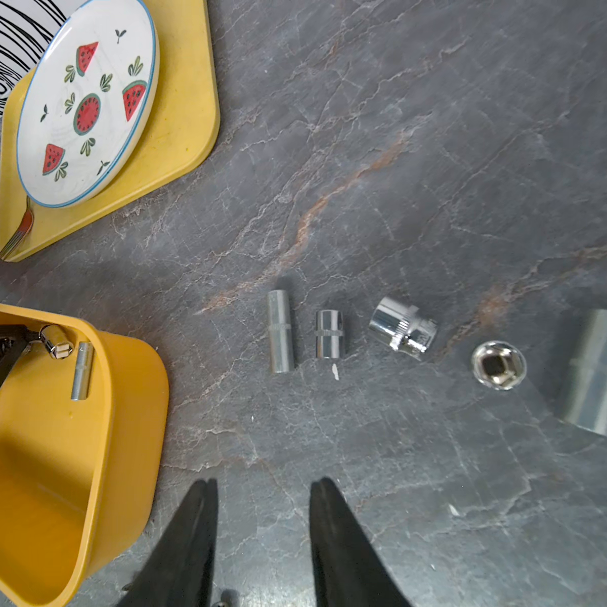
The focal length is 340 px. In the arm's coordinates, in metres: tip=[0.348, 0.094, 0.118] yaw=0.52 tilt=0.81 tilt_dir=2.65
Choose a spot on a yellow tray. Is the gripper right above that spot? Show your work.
Yellow tray: pixel (174, 132)
Going straight down, the gripper lands at: (358, 438)
Offset right in the image ≈ -0.141 m
Offset up in the image ≈ 0.219 m
Image right, in the arm's axes = (cos(yaw), sin(yaw)) = (cos(0.52), sin(0.52)) = (0.868, 0.497)
Image up, in the arm's axes = (-sin(yaw), cos(yaw)) = (-0.497, 0.868)
Move = offset right * image right + offset up * image up = -0.141 * (0.868, 0.497) + 0.219 * (-0.497, 0.868) = (-0.231, 0.120) m
New position = tip + move = (0.348, 0.094) + (-0.231, 0.120) = (0.117, 0.214) m
Distance to move = sqrt((-0.231)^2 + 0.120^2) = 0.260 m
Lined up (within 0.02 m)? 0.260 >= 0.02, so no
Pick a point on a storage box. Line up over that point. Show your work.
Storage box: pixel (38, 473)
Going straight down, the gripper lands at: (358, 438)
Offset right in the image ≈ -0.288 m
Offset up in the image ≈ -0.052 m
Image right, in the arm's axes = (cos(yaw), sin(yaw)) = (cos(0.52), sin(0.52)) = (0.868, 0.497)
Image up, in the arm's axes = (-sin(yaw), cos(yaw)) = (-0.497, 0.868)
Move = offset right * image right + offset up * image up = -0.288 * (0.868, 0.497) + (-0.052) * (-0.497, 0.868) = (-0.224, -0.188) m
New position = tip + move = (0.348, 0.094) + (-0.224, -0.188) = (0.124, -0.094) m
Distance to move = sqrt((-0.224)^2 + (-0.188)^2) = 0.292 m
Lined up before moving (within 0.02 m)? 0.292 >= 0.02, so no
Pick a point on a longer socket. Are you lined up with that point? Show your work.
Longer socket: pixel (82, 371)
Going straight down, the gripper lands at: (358, 438)
Offset right in the image ≈ -0.226 m
Offset up in the image ≈ 0.034 m
Image right, in the arm's axes = (cos(yaw), sin(yaw)) = (cos(0.52), sin(0.52)) = (0.868, 0.497)
Image up, in the arm's axes = (-sin(yaw), cos(yaw)) = (-0.497, 0.868)
Move = offset right * image right + offset up * image up = -0.226 * (0.868, 0.497) + 0.034 * (-0.497, 0.868) = (-0.213, -0.083) m
New position = tip + move = (0.348, 0.094) + (-0.213, -0.083) = (0.135, 0.011) m
Distance to move = sqrt((-0.213)^2 + (-0.083)^2) = 0.229 m
Lined up (within 0.02 m)? 0.229 >= 0.02, so no
